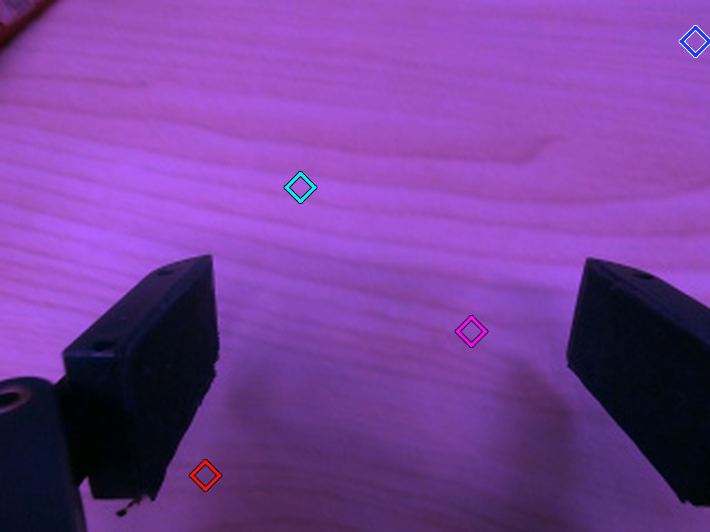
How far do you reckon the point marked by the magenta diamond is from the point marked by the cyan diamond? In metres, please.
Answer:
0.063 metres.
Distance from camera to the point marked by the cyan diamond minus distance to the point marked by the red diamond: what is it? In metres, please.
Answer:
0.039 metres.
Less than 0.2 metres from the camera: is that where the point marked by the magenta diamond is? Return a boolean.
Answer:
True
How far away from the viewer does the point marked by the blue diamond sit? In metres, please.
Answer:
0.175 metres.
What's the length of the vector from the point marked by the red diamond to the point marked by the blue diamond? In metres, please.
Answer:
0.213 metres.
